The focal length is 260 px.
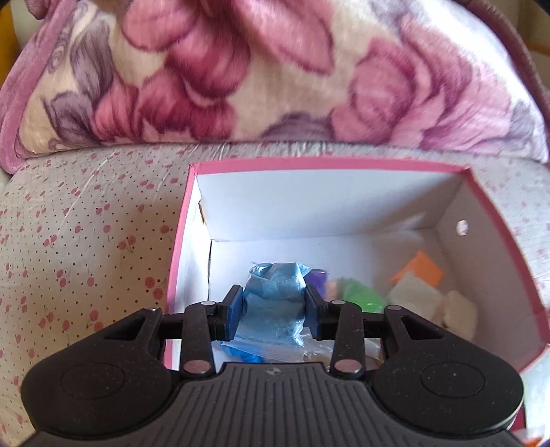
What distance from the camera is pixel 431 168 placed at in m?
0.212

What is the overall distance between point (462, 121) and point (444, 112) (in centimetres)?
4.9

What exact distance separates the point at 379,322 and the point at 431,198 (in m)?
0.215

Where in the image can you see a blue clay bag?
(275,302)

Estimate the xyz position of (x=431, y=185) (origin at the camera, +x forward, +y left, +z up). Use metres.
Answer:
(0.228, -0.165, 0.045)

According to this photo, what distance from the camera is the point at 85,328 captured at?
208mm

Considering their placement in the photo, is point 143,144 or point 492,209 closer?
point 492,209

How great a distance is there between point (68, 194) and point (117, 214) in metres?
0.142

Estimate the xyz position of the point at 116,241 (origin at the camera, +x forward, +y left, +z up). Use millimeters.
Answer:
(279, 195, -15)

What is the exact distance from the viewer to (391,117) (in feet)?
1.095

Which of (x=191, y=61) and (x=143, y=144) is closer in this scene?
(x=191, y=61)

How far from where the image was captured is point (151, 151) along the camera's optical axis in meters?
0.401

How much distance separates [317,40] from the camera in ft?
0.884

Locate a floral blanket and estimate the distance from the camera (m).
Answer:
(241,68), 0.303 m

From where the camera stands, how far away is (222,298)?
0.774 feet

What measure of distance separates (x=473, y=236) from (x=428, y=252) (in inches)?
2.53

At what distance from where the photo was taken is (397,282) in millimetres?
237

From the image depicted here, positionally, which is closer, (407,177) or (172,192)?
(407,177)

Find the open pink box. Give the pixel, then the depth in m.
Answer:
[322,164], 0.204 m

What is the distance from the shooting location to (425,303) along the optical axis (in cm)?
20.1
